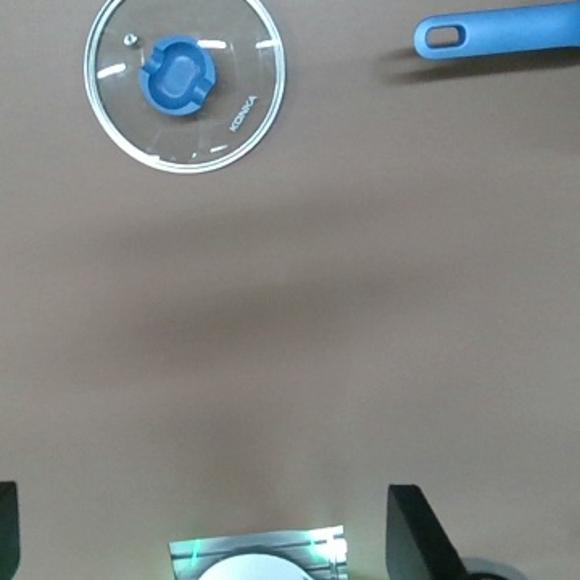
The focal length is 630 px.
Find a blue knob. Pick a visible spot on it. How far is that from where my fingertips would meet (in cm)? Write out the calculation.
Where the fingertips would meet: at (205, 495), depth ≈ 16.4 cm
Blue knob: at (178, 74), depth ≈ 49.6 cm
Ahead = object depth − fingertip depth = 49.6 − 16.4 = 33.2 cm
Right of the fingertips ≈ -4.3 cm
Down from the fingertips ≈ -20.9 cm
Total distance = √(ahead² + right² + down²) = √(33.2² + (-4.3)² + (-20.9)²) = 39.5 cm
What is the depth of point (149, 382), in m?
0.63
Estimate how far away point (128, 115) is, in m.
0.55
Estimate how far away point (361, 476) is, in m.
0.66
